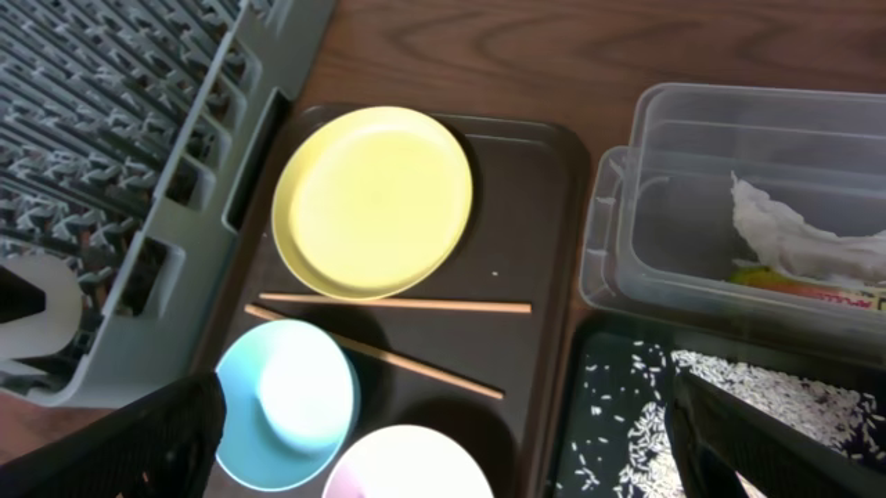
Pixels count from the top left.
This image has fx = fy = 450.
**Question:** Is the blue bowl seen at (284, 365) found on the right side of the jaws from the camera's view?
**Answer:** No

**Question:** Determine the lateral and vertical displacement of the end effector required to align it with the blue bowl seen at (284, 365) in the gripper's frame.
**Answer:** 0.130 m left; 0.174 m down

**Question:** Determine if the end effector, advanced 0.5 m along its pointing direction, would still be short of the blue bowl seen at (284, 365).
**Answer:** No

